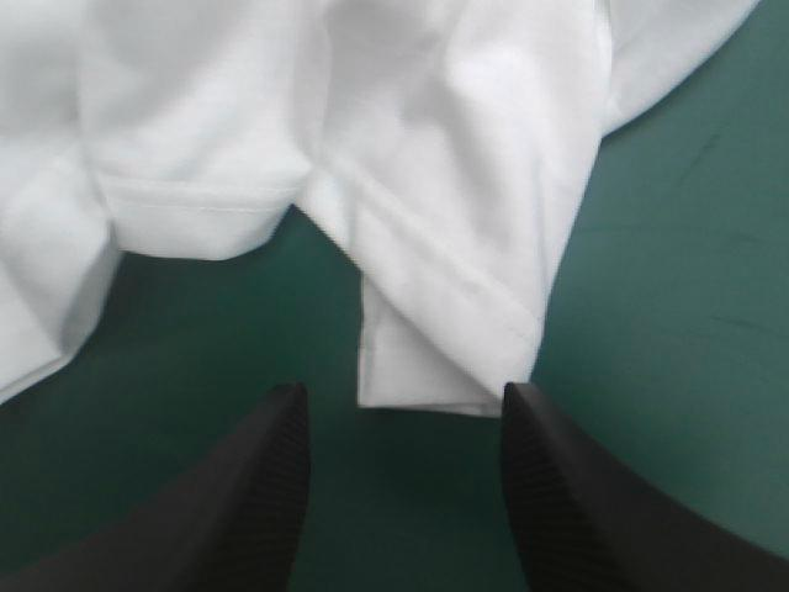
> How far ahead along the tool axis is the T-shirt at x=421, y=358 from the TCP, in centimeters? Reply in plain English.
The forward distance from the fingertips along the gripper's pointing direction to the T-shirt at x=421, y=358 is 4.6cm.
